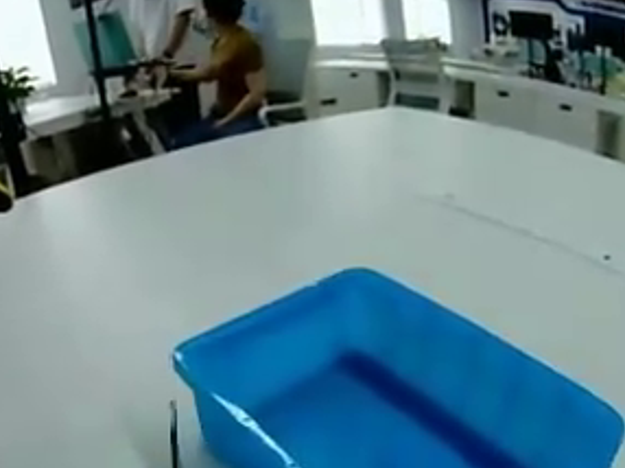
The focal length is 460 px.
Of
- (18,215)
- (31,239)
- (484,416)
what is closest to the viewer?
(484,416)

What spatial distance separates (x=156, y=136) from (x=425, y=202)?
200.0 centimetres

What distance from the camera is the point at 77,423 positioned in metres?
0.21

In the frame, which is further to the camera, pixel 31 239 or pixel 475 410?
pixel 31 239

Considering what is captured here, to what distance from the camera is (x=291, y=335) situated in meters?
0.23

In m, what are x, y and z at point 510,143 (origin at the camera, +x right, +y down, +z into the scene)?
(0.397, -0.183, 0.842)

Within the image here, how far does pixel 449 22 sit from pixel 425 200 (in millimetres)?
7012

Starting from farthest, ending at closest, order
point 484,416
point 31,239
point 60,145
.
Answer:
point 60,145, point 31,239, point 484,416

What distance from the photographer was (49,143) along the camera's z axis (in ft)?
8.07

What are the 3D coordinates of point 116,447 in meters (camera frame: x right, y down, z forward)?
(-0.093, 0.106, 0.196)

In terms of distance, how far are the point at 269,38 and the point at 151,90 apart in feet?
2.18

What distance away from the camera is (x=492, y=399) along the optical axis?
0.646 ft

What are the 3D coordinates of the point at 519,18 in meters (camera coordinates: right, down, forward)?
(2.406, -2.349, 4.328)

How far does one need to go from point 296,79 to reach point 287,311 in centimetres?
227.2

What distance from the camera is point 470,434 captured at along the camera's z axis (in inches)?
8.03

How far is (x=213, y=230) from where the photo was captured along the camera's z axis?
17.49 inches

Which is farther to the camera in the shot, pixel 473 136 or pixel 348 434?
pixel 473 136

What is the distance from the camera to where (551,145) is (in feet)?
2.81

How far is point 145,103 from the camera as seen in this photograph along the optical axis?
205.7cm

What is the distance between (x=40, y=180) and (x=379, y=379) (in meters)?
2.75

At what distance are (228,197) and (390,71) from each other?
8.853 feet

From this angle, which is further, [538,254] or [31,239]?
[31,239]

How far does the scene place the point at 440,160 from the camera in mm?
688
